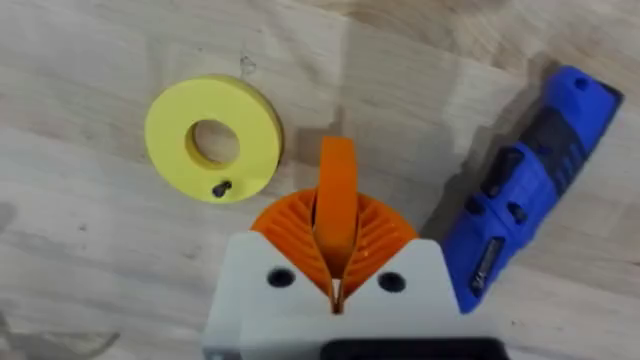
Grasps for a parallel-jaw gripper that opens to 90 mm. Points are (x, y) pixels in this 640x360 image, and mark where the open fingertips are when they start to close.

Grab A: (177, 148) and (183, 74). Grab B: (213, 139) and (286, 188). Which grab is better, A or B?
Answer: B

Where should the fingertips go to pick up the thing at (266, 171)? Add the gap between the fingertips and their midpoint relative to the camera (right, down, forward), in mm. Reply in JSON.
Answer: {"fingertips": [[144, 88], [214, 136]], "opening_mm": 53, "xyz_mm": [-96, -41, 245]}

